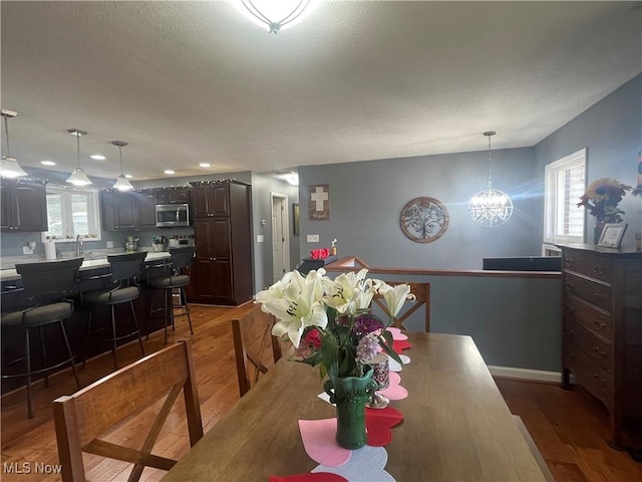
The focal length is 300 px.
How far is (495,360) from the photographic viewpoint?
2.66 metres

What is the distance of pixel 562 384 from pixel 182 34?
3625mm

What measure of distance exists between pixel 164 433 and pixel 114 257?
1797 mm

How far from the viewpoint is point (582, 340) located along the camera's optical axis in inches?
85.0

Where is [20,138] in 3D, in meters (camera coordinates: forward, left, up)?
(3.34, 3.32, 1.14)

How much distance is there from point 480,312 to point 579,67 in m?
1.94

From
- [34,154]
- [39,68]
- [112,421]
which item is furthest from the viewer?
[34,154]

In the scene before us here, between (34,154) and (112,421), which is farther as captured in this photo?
(34,154)

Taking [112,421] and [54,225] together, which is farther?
[54,225]

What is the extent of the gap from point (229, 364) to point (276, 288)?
263cm

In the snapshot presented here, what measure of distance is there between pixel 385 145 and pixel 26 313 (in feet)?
12.9

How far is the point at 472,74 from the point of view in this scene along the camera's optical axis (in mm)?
2109

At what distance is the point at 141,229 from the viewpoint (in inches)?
226

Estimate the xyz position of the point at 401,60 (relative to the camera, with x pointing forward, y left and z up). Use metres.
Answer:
(1.92, -0.51, 1.15)

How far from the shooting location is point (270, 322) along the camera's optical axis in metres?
1.56

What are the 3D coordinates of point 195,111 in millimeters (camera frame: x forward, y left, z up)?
(2684, 1119, 1146)

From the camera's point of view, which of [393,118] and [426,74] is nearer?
[426,74]

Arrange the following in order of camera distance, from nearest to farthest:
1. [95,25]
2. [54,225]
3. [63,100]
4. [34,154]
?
[95,25], [63,100], [34,154], [54,225]

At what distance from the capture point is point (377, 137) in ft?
11.7

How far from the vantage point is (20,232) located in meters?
4.34

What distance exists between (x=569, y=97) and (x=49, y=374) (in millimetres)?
5192

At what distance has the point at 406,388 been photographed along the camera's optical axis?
1.12 metres

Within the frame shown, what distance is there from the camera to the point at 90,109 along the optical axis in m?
2.57
